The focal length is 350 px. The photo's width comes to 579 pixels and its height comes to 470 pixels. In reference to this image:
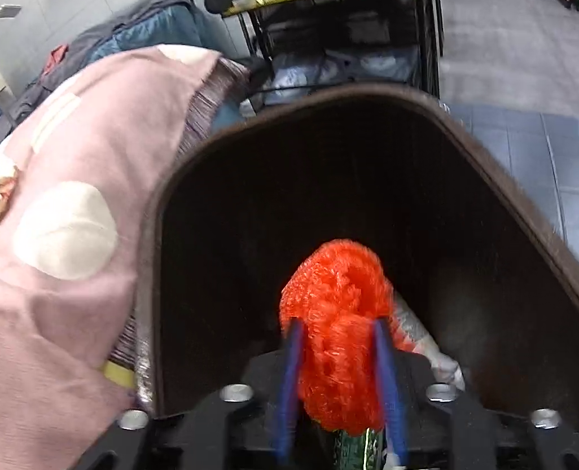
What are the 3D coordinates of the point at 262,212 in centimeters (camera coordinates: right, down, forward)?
(-2.3, -2.0, 30.2)

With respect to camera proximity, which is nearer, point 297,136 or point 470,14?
point 297,136

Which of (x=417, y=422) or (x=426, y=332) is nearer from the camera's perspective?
(x=417, y=422)

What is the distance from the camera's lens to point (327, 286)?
0.12 m

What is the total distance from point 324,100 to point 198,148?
0.10 m

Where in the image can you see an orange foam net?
(338, 323)

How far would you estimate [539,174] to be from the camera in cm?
91.5

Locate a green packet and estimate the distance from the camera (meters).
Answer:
(355, 459), 0.300 meters

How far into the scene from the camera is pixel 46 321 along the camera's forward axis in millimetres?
122

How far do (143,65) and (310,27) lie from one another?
1.472ft

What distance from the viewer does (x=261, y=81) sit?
0.72 m

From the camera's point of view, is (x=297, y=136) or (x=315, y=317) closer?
(x=315, y=317)

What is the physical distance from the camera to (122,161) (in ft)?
0.75

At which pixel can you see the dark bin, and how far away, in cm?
[535,239], 13.3 cm

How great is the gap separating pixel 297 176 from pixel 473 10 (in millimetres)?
3174

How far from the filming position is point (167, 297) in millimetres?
190

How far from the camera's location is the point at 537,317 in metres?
0.14

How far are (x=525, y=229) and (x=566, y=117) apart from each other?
1.47 m

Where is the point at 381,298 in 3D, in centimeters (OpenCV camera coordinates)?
(3.3, 2.3, 12.1)

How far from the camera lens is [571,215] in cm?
78.1
